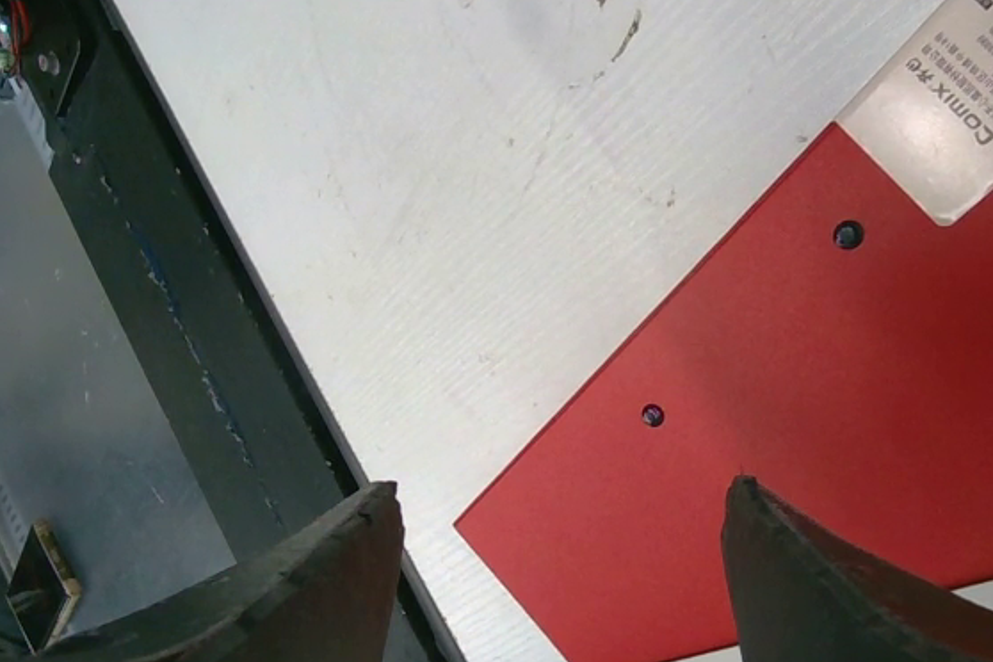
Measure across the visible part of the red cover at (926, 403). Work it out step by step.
True span ≈ 12.4 cm
Opposite edges: (864, 154), (972, 582)
Apparent span = √((972 − 864)² + (582 − 154)²) = 441 px
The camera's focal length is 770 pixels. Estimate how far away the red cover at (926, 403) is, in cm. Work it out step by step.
Distance = focal length × true span ÷ apparent span = 770 × 12.4 ÷ 441 = 21.7 cm
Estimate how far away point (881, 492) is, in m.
0.226
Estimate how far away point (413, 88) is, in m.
0.315
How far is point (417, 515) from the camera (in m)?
0.373
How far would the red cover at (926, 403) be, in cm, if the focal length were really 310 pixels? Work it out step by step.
Distance = focal length × true span ÷ apparent span = 310 × 12.4 ÷ 441 = 8.7 cm
